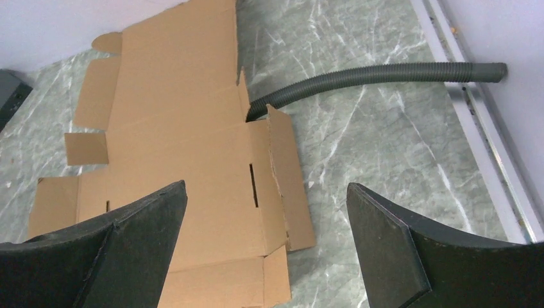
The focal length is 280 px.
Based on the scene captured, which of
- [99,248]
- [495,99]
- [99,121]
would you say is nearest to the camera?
[99,248]

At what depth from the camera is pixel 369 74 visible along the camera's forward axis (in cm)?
37.3

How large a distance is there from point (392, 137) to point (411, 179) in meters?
0.059

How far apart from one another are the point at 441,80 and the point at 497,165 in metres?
0.121

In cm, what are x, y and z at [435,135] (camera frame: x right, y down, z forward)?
(19.7, -2.2, 34.3)

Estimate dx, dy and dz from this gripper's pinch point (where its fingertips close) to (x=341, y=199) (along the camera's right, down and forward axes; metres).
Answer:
(0.087, 0.040, 0.203)

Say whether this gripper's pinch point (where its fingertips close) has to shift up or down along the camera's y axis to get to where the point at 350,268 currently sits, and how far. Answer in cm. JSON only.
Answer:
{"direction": "down", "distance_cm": 11.7}

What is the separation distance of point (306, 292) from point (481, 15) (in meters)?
0.408

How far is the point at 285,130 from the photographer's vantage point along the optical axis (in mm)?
368

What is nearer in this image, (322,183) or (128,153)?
(322,183)

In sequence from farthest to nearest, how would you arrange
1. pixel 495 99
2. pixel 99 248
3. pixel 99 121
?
pixel 99 121 > pixel 495 99 > pixel 99 248

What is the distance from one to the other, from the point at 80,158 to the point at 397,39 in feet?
1.714

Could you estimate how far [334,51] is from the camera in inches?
16.57

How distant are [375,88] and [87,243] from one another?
1.249 ft

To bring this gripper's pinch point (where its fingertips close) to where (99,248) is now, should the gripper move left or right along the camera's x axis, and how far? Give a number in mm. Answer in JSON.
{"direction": "left", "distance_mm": 43}

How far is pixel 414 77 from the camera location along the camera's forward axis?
359mm

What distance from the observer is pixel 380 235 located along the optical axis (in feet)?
0.328

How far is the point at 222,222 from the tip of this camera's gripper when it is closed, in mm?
247

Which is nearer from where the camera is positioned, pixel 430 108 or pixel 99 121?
pixel 430 108

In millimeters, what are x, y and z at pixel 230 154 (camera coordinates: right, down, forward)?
(-66, 2, 394)

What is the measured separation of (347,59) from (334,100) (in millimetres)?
68

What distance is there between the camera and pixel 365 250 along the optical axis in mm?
117

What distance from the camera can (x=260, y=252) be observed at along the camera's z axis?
1.142ft

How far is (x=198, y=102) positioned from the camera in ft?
1.510

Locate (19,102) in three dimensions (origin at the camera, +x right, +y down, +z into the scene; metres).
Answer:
(-0.561, -0.108, 0.598)

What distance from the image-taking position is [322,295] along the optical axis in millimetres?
324

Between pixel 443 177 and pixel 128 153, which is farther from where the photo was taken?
pixel 128 153
